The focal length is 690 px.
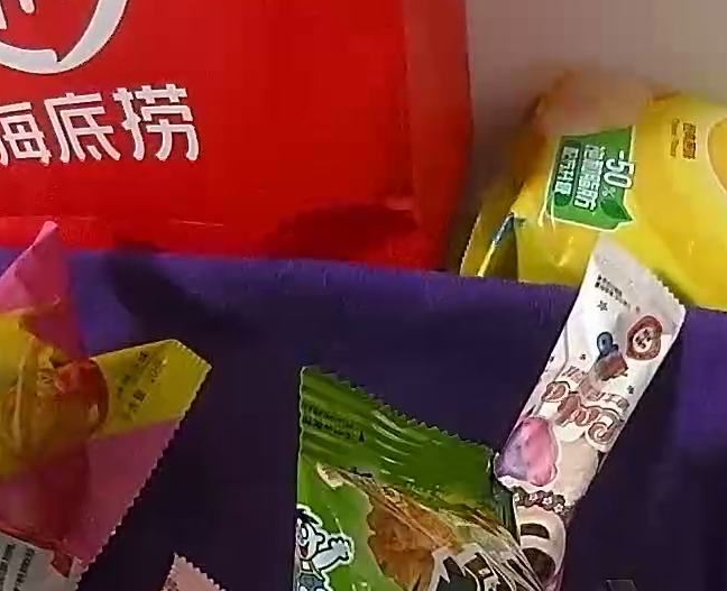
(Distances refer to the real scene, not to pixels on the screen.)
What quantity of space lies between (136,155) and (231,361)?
75mm

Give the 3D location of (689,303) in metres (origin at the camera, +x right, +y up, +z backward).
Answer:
(0.100, 0.000, -0.198)

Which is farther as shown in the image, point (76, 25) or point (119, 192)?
point (119, 192)

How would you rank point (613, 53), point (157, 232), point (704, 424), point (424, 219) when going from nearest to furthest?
point (704, 424), point (424, 219), point (157, 232), point (613, 53)

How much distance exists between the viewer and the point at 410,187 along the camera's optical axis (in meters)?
0.197

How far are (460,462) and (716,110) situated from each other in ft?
0.664

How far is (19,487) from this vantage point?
0.168 metres

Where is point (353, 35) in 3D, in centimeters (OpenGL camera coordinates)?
(-0.4, 6.5, -16.4)

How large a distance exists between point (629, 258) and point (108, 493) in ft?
0.542

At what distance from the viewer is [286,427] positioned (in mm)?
214

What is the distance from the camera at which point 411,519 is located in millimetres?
93

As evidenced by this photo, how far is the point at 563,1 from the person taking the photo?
0.248 metres

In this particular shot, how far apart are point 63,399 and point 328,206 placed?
3.69 inches

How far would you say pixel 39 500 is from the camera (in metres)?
0.173

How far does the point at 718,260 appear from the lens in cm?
20.0

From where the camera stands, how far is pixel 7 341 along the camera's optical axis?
0.554 ft

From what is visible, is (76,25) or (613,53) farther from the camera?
(613,53)

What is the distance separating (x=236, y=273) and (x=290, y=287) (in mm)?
20

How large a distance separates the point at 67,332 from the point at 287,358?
0.073m

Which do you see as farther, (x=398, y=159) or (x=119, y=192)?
(x=119, y=192)

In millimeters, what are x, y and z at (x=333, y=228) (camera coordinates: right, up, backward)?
(-9, 21, -213)

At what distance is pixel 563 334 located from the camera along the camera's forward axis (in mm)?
182

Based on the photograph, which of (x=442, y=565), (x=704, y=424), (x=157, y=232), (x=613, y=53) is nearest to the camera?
(x=442, y=565)
